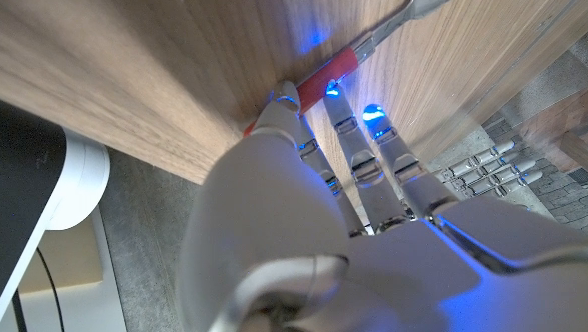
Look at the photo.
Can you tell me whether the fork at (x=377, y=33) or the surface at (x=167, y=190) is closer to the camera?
The fork at (x=377, y=33).
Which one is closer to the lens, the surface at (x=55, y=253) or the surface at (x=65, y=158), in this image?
The surface at (x=65, y=158).
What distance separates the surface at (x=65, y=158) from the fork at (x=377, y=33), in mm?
410 mm.
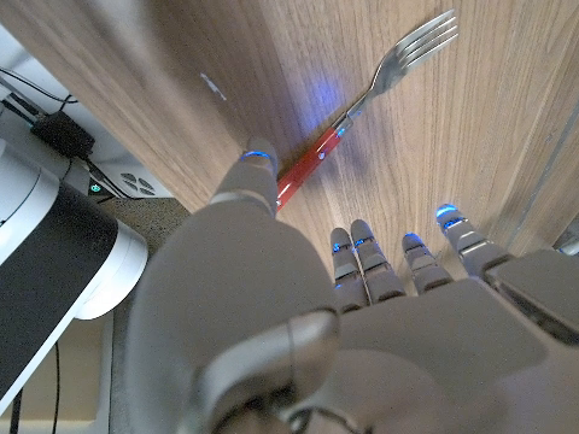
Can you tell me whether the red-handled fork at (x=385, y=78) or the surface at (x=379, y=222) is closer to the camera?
The red-handled fork at (x=385, y=78).
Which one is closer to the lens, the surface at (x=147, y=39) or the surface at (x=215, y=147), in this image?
The surface at (x=147, y=39).
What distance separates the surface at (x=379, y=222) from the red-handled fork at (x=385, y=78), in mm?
166 mm.
